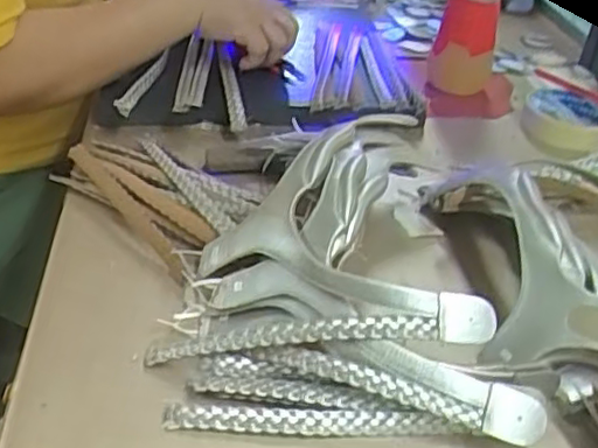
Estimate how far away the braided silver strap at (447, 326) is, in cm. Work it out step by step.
Edges: (153, 345), (497, 321)
Real span ≈ 19.8 cm
Apparent span = sqrt((497 - 153)^2 + (345 - 321)^2) = 345 px
Focal length ≈ 770 px
Distance = focal length * real span / apparent span = 770 * 19.8 / 345 = 44.2 cm
